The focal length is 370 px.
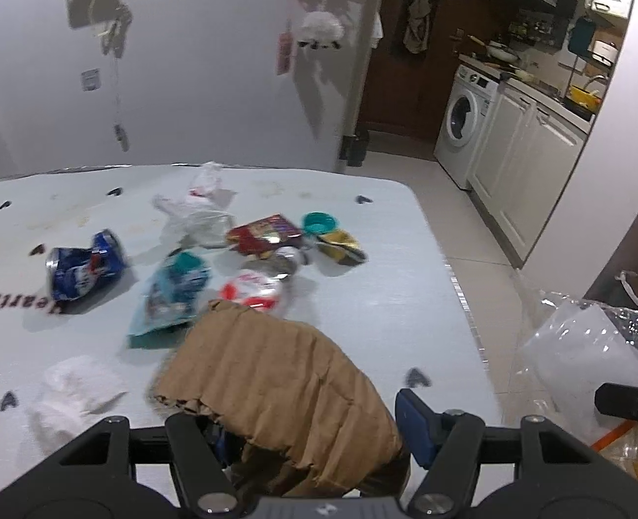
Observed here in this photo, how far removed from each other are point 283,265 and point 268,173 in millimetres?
298

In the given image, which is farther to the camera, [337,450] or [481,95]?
[481,95]

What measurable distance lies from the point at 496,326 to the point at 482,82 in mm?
1642

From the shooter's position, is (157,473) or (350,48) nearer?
(157,473)

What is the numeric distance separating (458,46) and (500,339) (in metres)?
2.372

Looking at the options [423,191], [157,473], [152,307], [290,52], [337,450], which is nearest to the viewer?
[337,450]

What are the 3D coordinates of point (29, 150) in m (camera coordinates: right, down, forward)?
(-0.869, -0.368, 0.822)

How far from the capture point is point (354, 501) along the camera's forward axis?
0.056 meters

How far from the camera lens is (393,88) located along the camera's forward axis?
9.051 feet

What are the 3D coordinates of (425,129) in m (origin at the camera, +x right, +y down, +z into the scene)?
(0.907, -1.150, 2.965)

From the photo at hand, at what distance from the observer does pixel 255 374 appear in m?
0.107

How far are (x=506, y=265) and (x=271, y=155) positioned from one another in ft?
4.895

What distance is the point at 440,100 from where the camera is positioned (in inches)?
109.39

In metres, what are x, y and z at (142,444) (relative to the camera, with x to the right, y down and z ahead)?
(-0.049, 0.048, 0.082)

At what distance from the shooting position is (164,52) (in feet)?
2.398

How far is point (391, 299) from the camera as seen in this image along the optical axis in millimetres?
435

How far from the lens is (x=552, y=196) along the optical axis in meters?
1.485

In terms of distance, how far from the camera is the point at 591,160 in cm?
119.0

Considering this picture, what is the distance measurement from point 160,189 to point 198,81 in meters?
0.387

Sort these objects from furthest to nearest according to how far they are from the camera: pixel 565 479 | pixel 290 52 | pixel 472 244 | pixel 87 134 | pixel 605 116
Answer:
1. pixel 472 244
2. pixel 605 116
3. pixel 87 134
4. pixel 290 52
5. pixel 565 479

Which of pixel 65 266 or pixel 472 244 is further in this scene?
pixel 472 244

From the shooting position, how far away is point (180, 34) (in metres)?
0.706

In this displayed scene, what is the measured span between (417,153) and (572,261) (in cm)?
178.5
